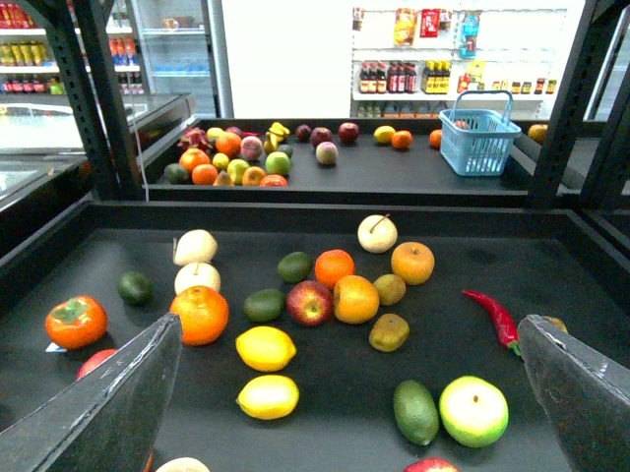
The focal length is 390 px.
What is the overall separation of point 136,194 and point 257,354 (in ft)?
2.300

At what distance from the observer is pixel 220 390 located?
23.52 inches

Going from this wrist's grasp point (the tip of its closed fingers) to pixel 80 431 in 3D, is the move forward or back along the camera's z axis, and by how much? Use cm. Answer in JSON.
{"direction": "back", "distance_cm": 3.7}

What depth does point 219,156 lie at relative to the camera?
4.659 ft

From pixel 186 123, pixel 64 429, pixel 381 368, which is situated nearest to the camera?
pixel 64 429

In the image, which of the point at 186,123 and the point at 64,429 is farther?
the point at 186,123

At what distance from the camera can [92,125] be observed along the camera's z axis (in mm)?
952

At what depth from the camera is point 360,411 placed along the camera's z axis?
0.563 meters

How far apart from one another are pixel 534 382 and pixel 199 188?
108.2 cm

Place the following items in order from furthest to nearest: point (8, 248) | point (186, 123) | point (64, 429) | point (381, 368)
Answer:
point (186, 123) > point (8, 248) > point (381, 368) > point (64, 429)

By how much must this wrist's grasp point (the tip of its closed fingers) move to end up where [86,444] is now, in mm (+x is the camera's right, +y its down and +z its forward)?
(-46, 12, -36)

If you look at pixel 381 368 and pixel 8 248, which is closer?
pixel 381 368

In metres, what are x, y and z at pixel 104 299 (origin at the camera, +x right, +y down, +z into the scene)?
(-0.427, 0.119, 0.790)

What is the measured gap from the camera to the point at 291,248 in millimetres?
947

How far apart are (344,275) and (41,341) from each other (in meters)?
0.562

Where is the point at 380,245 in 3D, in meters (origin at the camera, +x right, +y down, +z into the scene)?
(0.151, 0.010, 0.909)

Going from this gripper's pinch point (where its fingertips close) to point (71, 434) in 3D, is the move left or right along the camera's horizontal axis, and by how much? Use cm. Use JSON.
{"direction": "left", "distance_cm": 4.6}

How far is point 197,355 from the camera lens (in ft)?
2.148

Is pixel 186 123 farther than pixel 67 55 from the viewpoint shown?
Yes

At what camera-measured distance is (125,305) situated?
0.771 meters

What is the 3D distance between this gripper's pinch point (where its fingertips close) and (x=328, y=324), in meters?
0.623

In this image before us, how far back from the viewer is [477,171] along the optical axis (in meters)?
1.401

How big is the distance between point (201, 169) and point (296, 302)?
781mm

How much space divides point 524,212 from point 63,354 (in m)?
1.018

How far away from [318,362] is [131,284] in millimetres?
394

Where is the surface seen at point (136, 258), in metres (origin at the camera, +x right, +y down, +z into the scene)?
(-0.419, 0.040, 0.914)

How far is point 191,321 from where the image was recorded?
2.089ft
